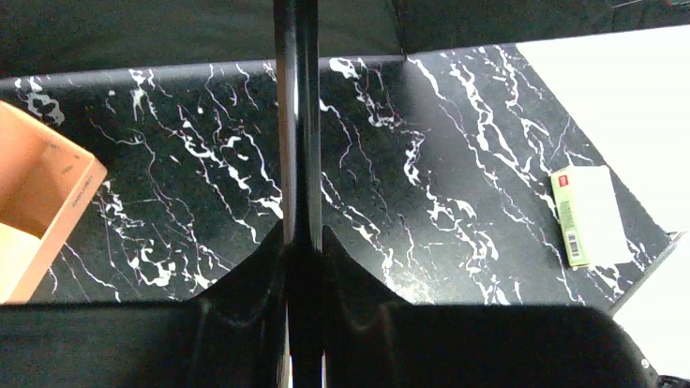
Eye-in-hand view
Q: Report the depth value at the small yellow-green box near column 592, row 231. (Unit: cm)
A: 45.4 cm
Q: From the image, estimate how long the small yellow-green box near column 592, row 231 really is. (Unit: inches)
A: 4.5 in
